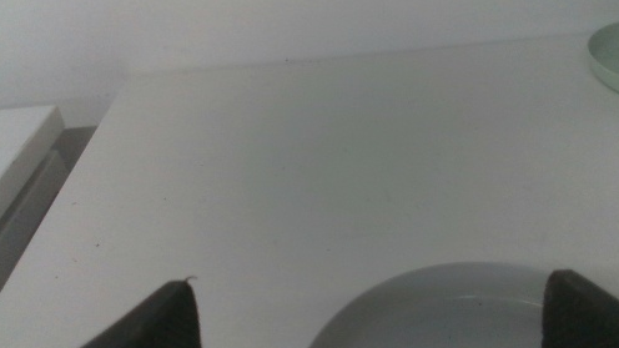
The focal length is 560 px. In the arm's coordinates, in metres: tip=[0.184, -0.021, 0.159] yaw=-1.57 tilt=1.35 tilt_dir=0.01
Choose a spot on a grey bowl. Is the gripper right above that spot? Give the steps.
Grey bowl: pixel (434, 334)
Spot straight below the gripper: below the picture
Offset right in the picture: about 0.030 m
Offset up in the picture: about 0.113 m
Picture right, in the arm's axes = (cos(yaw), sin(yaw)) = (cos(-1.57), sin(-1.57)) = (0.001, -1.000)
Picture up, in the arm's axes = (-sin(yaw), cos(yaw)) = (1.000, 0.001)
Move = offset right * picture right + offset up * picture up = 0.030 * (0.001, -1.000) + 0.113 * (1.000, 0.001) = (0.113, -0.030) m
Goal = tip + move = (0.184, -0.021) + (0.113, -0.030) = (0.297, -0.051) m
Distance to move = sqrt(0.113^2 + (-0.030)^2) = 0.117 m
Lined up (within 0.02 m)? 0.117 >= 0.02, so no
